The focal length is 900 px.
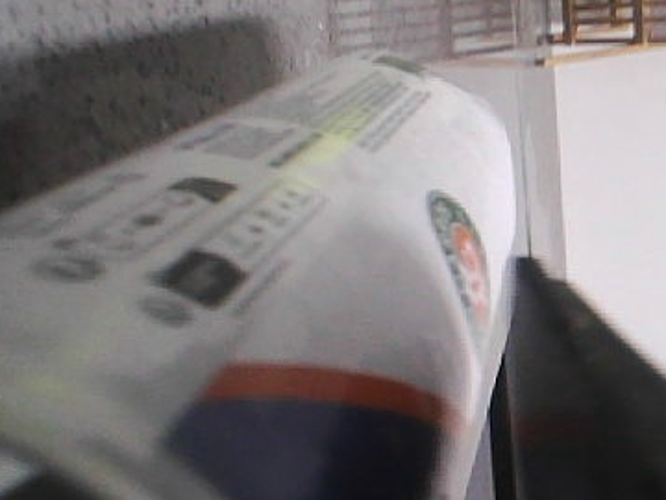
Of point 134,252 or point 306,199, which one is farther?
point 306,199

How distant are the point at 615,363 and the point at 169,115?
0.130m

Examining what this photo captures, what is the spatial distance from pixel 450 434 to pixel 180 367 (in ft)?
0.133

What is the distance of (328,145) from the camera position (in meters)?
0.158

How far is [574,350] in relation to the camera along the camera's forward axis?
100 mm

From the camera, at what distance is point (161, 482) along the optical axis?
0.082m

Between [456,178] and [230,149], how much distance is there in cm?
5.0

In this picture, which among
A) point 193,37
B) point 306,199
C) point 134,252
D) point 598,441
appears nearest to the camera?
point 598,441

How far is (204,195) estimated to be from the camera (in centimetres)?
13.0

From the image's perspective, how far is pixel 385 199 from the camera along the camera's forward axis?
14.5 cm

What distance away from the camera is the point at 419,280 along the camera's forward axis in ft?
0.429

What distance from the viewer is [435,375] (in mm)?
120

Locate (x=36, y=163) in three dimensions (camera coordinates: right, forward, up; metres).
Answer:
(-0.050, 0.159, 0.015)

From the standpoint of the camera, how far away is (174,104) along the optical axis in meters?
0.202

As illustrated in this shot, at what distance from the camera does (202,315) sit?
0.104 metres

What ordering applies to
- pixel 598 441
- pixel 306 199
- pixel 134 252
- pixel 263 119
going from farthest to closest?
pixel 263 119, pixel 306 199, pixel 134 252, pixel 598 441

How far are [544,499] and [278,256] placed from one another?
0.044 m

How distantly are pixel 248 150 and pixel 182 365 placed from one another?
5.9 centimetres

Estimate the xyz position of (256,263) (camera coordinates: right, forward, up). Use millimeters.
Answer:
(-10, 116, -2)

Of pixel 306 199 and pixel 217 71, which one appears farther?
pixel 217 71

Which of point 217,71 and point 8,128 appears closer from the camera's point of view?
point 8,128

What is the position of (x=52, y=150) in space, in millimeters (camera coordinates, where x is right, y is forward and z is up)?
(-49, 163, 18)
